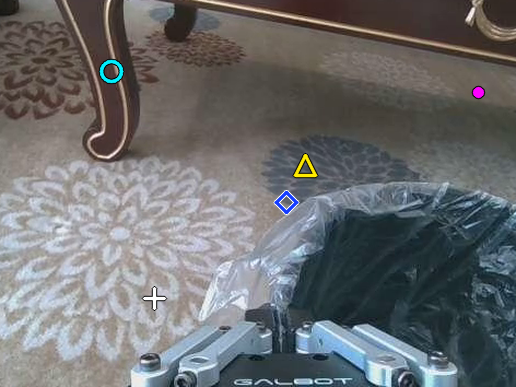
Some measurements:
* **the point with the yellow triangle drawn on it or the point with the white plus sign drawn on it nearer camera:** the point with the white plus sign drawn on it
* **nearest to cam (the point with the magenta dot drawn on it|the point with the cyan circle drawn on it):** the point with the cyan circle drawn on it
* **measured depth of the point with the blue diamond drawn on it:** 80.7 cm
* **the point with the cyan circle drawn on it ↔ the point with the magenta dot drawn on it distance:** 124.2 cm
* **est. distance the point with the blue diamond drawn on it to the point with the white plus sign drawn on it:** 32.2 cm
